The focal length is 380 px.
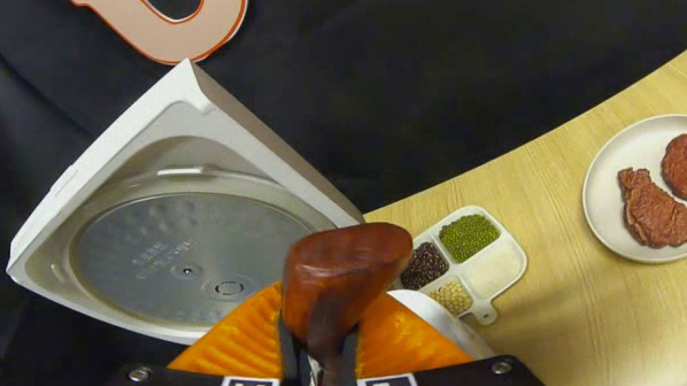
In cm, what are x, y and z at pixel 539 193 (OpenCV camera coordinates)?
(25.1, 1.3, 42.9)

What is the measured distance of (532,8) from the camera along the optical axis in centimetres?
42.8

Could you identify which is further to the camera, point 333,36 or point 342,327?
point 333,36

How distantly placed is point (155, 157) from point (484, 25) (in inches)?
19.68

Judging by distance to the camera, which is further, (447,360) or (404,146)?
(404,146)

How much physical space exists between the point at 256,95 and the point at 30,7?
487mm

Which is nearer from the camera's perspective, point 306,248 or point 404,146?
point 306,248

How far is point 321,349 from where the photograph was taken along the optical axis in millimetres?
105

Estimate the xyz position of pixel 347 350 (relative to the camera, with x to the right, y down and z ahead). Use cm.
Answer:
(0.2, 5.2, 9.7)

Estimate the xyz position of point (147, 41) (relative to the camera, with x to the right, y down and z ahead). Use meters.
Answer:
(-0.301, -0.249, 0.458)

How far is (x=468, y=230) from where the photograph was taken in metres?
0.455

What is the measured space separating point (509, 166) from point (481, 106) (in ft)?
0.476

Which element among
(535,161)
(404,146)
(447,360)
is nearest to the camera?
(447,360)

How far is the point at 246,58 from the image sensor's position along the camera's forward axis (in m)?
0.493

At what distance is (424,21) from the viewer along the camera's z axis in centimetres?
45.8

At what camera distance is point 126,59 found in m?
0.499

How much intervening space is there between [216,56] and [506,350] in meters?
0.575

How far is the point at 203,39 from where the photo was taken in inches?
18.23

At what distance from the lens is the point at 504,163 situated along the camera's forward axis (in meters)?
0.498

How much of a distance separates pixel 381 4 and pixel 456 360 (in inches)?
19.16

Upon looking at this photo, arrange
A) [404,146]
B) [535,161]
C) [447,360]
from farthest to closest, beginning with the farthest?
[404,146], [535,161], [447,360]

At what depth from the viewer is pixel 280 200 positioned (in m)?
0.172

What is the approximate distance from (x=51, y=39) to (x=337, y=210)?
66.4cm
